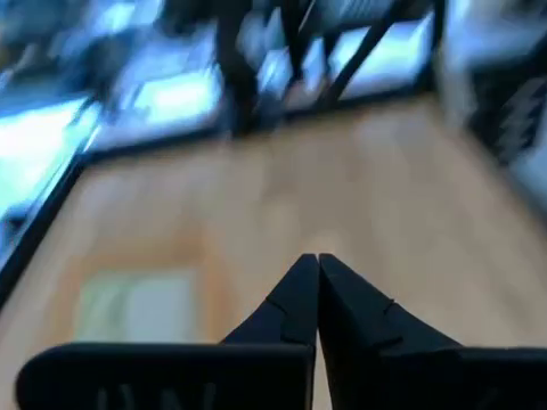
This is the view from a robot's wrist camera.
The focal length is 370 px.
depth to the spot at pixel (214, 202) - 58.9 centimeters.
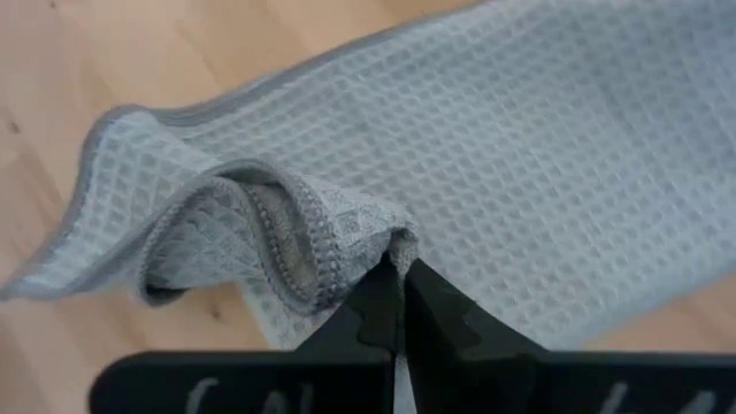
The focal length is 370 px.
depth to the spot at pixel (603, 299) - 14.3 centimeters.
